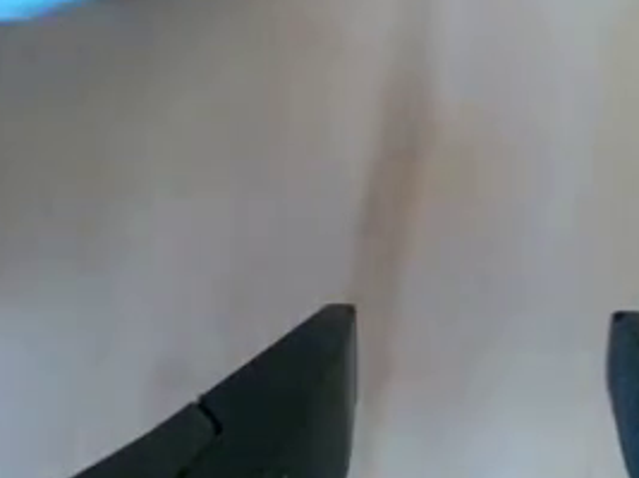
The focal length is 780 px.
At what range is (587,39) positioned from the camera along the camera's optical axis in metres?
0.159

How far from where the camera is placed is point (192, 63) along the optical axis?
16.5cm

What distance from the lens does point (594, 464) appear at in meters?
0.163

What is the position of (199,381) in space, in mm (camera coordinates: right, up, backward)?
(-24, -30, -168)

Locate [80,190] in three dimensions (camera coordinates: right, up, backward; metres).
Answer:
(-0.049, 0.010, -0.168)

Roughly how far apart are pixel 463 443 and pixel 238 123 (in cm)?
8.3

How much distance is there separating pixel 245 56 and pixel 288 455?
0.360ft

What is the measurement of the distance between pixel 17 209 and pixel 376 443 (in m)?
0.089

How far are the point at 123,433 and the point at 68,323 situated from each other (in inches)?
1.01

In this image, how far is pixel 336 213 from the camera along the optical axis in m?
0.164

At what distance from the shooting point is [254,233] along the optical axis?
6.53 inches

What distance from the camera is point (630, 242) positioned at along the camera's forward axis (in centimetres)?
16.0

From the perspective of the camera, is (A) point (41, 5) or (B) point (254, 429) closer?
(B) point (254, 429)

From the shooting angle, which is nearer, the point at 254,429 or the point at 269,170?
the point at 254,429

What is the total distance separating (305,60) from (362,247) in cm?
4.1

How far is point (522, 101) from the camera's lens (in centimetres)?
16.0

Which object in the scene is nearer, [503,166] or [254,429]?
[254,429]

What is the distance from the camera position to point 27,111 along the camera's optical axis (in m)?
0.168

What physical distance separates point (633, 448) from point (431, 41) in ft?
0.319

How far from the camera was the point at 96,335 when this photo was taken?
16.9cm

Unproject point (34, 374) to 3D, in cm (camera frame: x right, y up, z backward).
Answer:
(-5.8, -2.8, -17.1)
